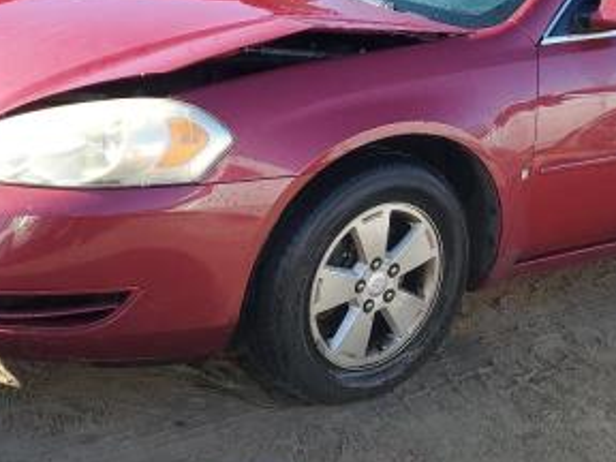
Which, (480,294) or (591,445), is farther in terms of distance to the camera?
(480,294)

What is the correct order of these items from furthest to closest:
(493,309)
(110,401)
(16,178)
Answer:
(493,309), (110,401), (16,178)

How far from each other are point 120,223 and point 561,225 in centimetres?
151

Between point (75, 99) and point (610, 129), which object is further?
point (610, 129)

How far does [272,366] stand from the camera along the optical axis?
3.16m

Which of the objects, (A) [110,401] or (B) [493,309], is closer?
(A) [110,401]

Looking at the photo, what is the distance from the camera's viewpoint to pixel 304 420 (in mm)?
3268

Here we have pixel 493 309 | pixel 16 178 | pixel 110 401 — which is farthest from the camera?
pixel 493 309

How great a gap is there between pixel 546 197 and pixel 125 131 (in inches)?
54.5

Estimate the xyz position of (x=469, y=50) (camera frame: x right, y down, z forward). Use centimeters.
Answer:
(47, -53, 330)

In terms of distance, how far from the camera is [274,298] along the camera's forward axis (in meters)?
3.04

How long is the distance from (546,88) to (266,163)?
1.02 meters

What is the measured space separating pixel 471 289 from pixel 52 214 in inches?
56.3

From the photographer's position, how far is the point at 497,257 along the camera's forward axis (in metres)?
3.52

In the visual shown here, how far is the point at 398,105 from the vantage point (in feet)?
10.2

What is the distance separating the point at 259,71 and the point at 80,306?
75 cm

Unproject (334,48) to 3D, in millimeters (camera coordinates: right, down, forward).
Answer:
(73, -504, 3138)

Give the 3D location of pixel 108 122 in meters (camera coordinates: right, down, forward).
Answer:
(-0.48, -0.26, 2.83)

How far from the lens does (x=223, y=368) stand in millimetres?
3521

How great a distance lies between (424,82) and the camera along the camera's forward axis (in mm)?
3180

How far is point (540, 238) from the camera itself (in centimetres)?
359

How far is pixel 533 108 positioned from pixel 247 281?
105 centimetres

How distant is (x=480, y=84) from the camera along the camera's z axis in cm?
329
